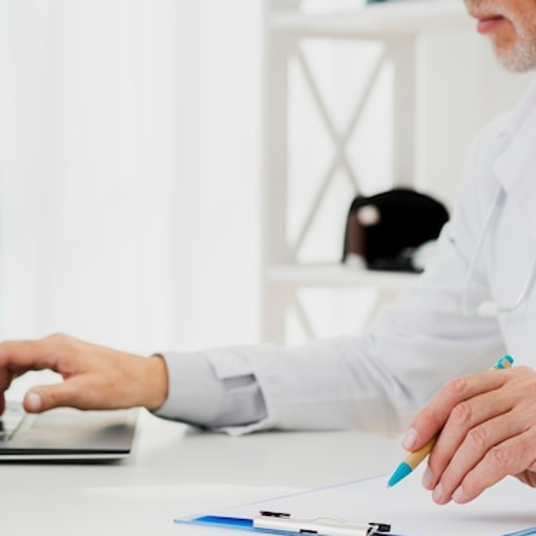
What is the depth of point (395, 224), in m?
2.660
